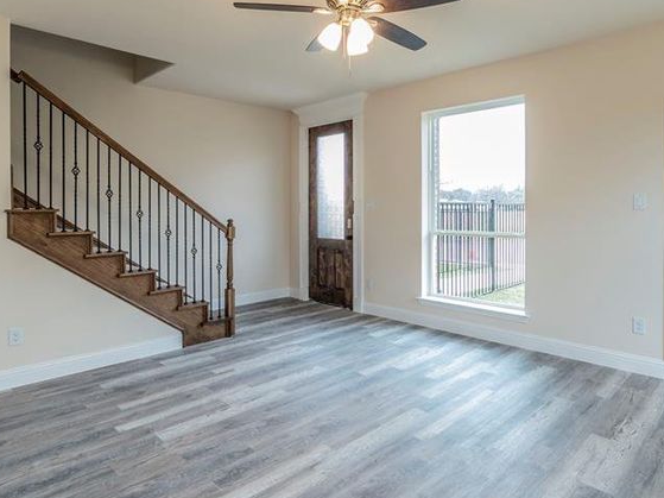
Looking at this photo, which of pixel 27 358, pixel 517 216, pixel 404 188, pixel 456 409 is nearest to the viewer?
pixel 456 409

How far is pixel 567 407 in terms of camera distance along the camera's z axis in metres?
2.94

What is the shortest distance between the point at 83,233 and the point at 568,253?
404cm

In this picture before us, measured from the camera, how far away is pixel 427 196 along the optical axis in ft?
15.8

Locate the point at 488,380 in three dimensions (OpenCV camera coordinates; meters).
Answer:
(1.18, 0.97, 3.38)

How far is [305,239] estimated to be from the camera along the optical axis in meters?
6.23

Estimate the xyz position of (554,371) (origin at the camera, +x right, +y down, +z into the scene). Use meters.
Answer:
(1.76, 0.95, 3.53)

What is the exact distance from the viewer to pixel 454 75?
4.32 metres

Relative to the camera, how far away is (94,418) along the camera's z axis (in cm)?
294

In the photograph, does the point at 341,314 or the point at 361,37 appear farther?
the point at 341,314

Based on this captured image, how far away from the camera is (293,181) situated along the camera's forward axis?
6385 millimetres

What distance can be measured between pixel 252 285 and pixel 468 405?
375 cm

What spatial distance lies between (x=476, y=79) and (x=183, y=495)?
402 cm

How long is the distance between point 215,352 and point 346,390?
1.44 meters

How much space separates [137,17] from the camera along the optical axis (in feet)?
10.2

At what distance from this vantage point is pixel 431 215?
16.0 ft

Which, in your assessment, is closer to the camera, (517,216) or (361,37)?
(361,37)

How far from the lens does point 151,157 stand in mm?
5095

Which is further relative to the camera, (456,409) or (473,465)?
(456,409)

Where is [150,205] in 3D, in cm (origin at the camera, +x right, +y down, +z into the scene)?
(-186, -47, 463)

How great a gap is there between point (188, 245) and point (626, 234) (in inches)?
179

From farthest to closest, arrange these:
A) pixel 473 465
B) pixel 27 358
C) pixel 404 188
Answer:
pixel 404 188
pixel 27 358
pixel 473 465

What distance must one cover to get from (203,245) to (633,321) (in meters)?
4.53
